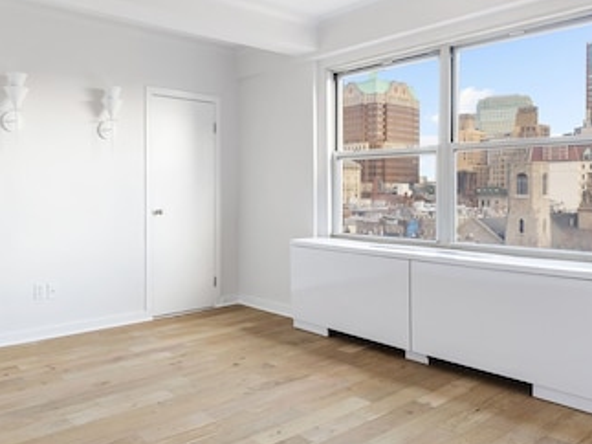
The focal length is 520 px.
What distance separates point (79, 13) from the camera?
13.2 feet

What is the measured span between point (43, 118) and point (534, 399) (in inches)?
152

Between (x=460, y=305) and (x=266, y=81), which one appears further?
(x=266, y=81)

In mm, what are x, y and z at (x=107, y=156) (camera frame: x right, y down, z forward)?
(-1645, -566, 4347)

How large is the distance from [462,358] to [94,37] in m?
3.71

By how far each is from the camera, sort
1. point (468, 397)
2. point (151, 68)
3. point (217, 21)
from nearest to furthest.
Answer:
point (468, 397) → point (217, 21) → point (151, 68)

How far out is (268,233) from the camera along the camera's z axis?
5156 mm

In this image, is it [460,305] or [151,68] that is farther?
[151,68]

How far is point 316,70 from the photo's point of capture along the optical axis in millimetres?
4702

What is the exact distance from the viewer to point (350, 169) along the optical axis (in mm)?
4722

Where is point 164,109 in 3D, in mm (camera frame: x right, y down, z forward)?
(-1242, -1054, 4720)

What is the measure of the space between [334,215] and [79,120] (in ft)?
7.76

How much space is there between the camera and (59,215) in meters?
4.07

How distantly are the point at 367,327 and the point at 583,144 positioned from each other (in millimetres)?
1846

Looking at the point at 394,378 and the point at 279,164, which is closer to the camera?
the point at 394,378

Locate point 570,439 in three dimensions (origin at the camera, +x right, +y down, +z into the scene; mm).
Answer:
(1284, 1027, 2738)

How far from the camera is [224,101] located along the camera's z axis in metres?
5.23

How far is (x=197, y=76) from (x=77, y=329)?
257 centimetres

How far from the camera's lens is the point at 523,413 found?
3.02m

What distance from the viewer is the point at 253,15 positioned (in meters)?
4.07

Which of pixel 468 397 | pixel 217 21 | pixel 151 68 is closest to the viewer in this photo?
pixel 468 397

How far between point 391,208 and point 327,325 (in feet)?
3.59

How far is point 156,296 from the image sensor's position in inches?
188
